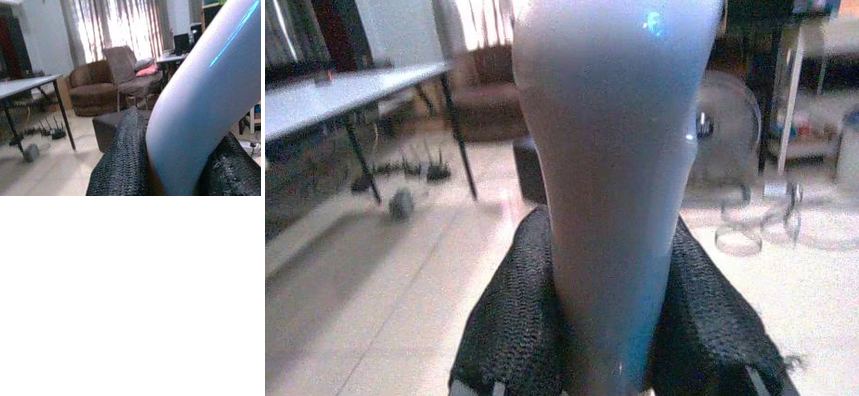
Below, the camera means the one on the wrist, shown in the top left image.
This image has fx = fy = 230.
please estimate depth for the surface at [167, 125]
It's roughly 6.6 centimetres from the lens.

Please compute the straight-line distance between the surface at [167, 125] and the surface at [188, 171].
About 1.5 centimetres apart.

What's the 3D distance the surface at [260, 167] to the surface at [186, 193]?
My estimate is 2.3 centimetres.

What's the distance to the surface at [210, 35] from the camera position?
Maybe 6.4 centimetres.

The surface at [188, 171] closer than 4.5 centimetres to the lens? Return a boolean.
False

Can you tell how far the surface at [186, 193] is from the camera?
About 7.0 centimetres.

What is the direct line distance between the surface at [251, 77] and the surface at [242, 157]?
Straight line: 2.2 centimetres.

